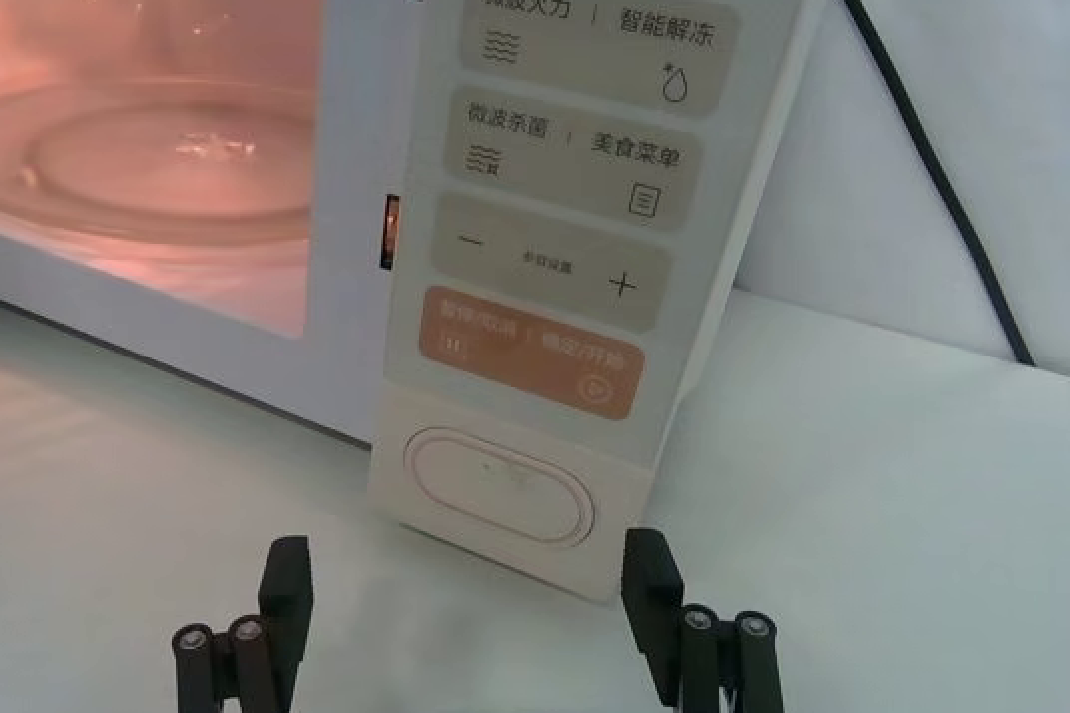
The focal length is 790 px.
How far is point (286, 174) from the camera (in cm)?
41.9
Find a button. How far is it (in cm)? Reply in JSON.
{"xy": [500, 492], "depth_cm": 22.8}
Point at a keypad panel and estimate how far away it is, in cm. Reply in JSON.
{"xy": [591, 190], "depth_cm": 18.0}
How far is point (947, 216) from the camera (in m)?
0.420
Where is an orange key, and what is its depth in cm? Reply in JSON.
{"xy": [528, 360], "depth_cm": 20.5}
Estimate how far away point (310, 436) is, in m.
0.305
